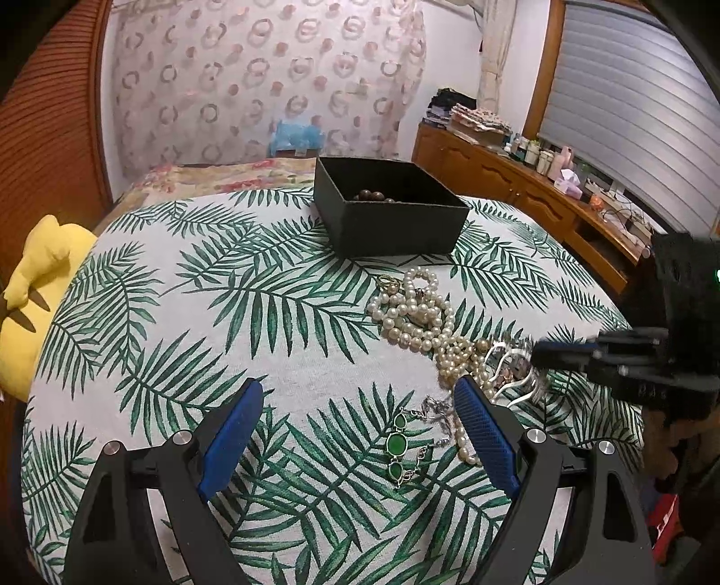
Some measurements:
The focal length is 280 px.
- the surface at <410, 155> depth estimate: 209.7 cm
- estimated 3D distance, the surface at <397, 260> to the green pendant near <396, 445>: 17.0 cm
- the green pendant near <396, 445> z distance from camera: 13.8 cm
